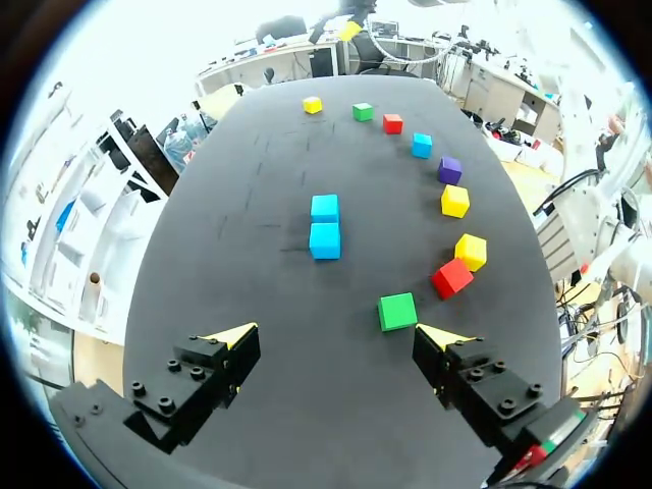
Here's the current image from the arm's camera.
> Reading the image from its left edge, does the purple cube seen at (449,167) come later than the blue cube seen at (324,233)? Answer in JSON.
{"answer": "yes"}
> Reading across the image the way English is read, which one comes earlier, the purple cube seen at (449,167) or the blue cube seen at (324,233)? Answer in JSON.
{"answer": "the blue cube"}
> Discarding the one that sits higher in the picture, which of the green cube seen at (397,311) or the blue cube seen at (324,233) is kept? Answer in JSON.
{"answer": "the green cube"}
